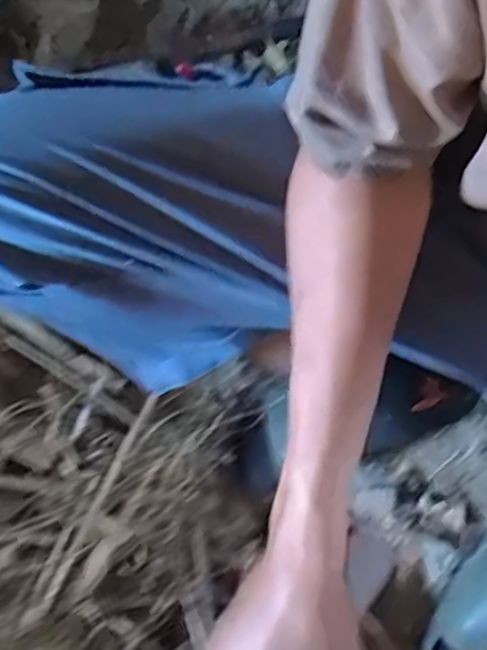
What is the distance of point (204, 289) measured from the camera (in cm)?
46.1

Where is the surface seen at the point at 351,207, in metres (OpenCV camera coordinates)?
(0.062, -0.068, 0.374)

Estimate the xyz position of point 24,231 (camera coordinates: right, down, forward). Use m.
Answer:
(-0.138, -0.060, 0.422)

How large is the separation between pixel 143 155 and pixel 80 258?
0.08m

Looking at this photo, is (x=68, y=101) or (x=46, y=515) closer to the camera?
(x=68, y=101)

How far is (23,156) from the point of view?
417mm

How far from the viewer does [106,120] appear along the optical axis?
1.423 feet

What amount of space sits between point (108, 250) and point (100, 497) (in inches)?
13.03

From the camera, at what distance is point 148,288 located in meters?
0.46

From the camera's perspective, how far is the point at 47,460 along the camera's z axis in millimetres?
703

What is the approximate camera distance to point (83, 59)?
82.2 centimetres

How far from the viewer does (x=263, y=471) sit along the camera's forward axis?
0.72 meters

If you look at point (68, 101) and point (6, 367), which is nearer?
point (68, 101)

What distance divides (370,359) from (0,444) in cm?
45.0

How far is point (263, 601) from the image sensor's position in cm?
39.6

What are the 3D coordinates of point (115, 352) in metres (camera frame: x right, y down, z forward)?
(-0.103, 0.020, 0.549)

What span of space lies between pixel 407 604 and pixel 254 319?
403 mm

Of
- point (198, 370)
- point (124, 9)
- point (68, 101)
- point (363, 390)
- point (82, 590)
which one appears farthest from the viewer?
point (124, 9)

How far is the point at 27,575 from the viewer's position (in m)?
0.69

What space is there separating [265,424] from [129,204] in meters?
0.35

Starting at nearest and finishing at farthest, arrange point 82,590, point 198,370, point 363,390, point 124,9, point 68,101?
1. point 363,390
2. point 68,101
3. point 198,370
4. point 82,590
5. point 124,9

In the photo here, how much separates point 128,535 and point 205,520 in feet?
0.29

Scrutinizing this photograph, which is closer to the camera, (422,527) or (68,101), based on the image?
(68,101)
